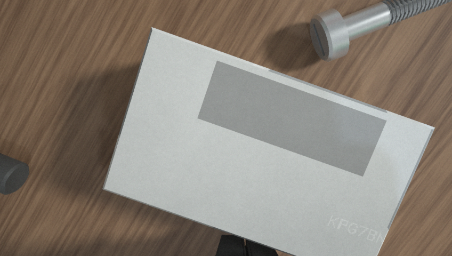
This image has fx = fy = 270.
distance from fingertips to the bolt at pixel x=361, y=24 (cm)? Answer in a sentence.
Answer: The distance separating the bolt at pixel x=361, y=24 from the fingertips is 10.0cm.
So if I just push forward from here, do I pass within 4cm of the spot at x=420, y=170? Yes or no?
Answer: no
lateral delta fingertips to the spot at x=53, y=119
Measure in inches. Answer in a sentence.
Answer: Taken left-right from the claw, the spot at x=53, y=119 is located 3.4in to the left.
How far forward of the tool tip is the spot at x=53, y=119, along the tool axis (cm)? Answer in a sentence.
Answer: Only counting the approach direction, the spot at x=53, y=119 is forward of the fingertip plane by 1.8cm.
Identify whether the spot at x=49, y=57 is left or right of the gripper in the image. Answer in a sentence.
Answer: With respect to the fingers, the spot at x=49, y=57 is located on the left.
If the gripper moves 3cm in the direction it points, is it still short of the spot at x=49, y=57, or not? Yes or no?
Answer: no
